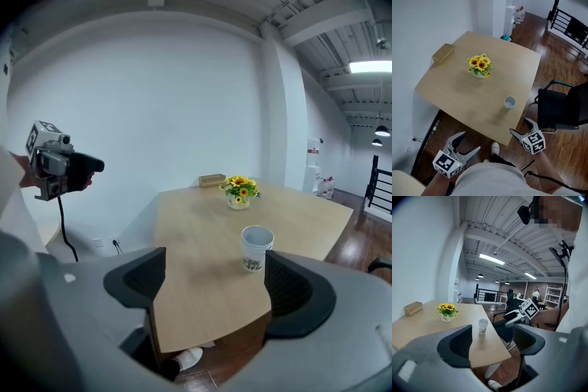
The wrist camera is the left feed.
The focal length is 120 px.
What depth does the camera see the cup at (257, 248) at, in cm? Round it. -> ~22 cm
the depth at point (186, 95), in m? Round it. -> ~0.82 m
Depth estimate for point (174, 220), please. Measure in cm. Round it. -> ~55 cm
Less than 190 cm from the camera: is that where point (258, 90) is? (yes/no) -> Yes
